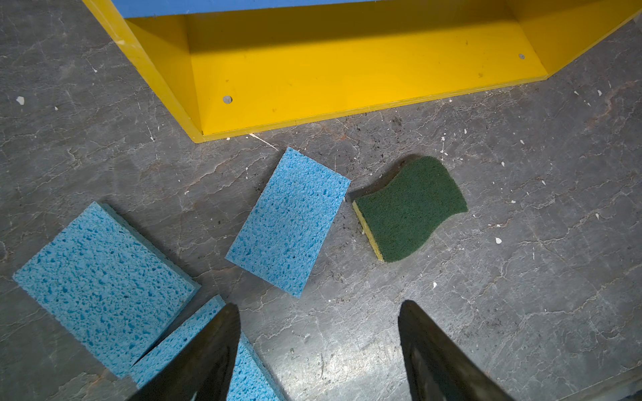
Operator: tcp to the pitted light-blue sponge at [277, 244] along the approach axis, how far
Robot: 106 mm
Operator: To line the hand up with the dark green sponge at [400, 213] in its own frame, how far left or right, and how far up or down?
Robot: right 81 mm; down 33 mm
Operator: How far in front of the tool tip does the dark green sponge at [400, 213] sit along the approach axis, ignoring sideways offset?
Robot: 132 mm
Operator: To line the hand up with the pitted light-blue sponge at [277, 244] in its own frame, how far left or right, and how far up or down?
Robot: left 40 mm; down 49 mm
